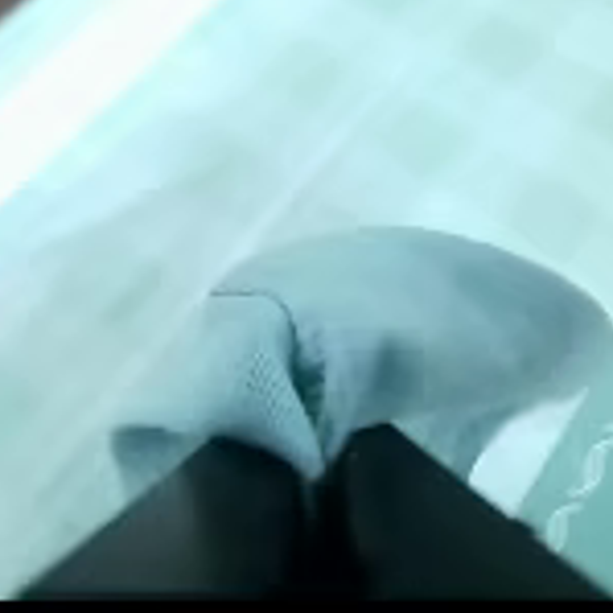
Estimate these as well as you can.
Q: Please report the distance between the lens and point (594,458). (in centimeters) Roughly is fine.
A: Roughly 42 cm from the viewpoint.
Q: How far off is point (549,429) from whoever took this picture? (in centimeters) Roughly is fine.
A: Point (549,429) sits about 43 cm away.
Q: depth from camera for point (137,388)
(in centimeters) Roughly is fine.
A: 44 cm from the camera.
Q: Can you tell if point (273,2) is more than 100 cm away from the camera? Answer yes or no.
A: No
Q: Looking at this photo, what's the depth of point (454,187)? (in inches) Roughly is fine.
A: It's roughly 19 in from the lens.
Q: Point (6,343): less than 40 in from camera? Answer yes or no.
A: Yes
